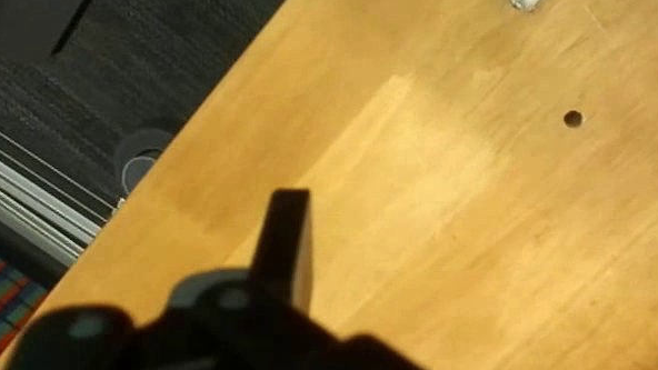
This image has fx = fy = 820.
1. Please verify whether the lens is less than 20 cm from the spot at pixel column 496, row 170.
no
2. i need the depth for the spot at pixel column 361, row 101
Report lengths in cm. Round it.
43 cm
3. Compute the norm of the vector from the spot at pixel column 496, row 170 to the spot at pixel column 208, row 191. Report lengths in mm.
163 mm
